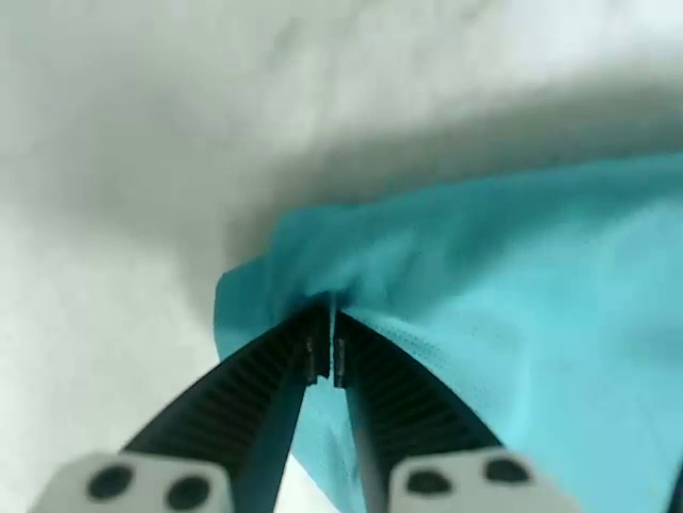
If you measured straight from pixel x=569, y=413 to pixel x=74, y=36 with a ruler, what would you get?
Answer:
Approx. 17.5 centimeters.
If you measured straight from pixel x=29, y=403 to pixel x=413, y=466 with a ruler, what would you get?
Answer:
Approx. 15.8 centimeters.
If you measured straight from pixel x=551, y=366 to pixel x=638, y=134 with a ruler, what would you get?
Answer:
Approx. 7.2 centimeters.
Which is the more distant of pixel x=29, y=403 and pixel x=413, y=466?
Answer:
Pixel x=29, y=403.
Camera distance of pixel x=638, y=134?
Answer:
Approx. 11.3 centimeters.
depth from camera for pixel x=551, y=366
Answer:
Approx. 14.9 centimeters.
Who's farther from the camera here, pixel x=74, y=36 or pixel x=569, y=413?
Answer:
Pixel x=569, y=413.
